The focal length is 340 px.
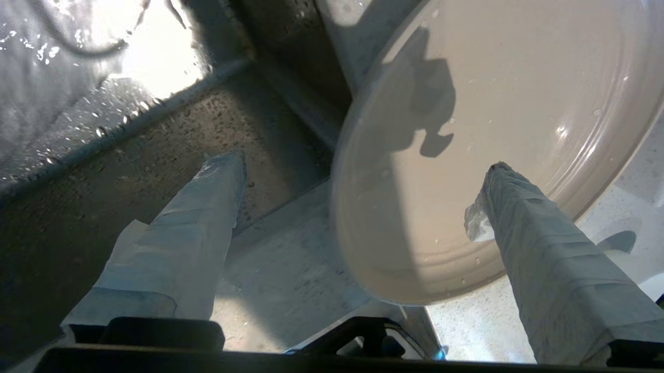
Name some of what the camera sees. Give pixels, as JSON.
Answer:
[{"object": "cream plate", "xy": [498, 104]}]

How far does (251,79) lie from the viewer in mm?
335

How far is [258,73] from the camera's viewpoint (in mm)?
329
